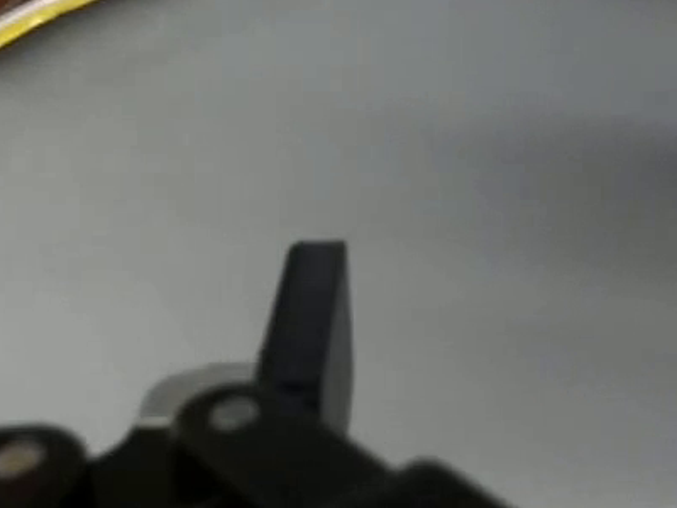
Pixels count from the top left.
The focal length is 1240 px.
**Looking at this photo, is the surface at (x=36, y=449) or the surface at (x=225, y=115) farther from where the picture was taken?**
The surface at (x=225, y=115)

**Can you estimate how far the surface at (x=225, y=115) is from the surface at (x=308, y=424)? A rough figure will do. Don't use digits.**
Twenty-two centimetres

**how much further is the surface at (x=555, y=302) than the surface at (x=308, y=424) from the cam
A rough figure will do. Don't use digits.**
Twenty-four centimetres

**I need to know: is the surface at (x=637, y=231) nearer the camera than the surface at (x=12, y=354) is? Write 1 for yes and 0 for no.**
1

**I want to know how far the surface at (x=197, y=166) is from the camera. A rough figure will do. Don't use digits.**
Thirty-four centimetres

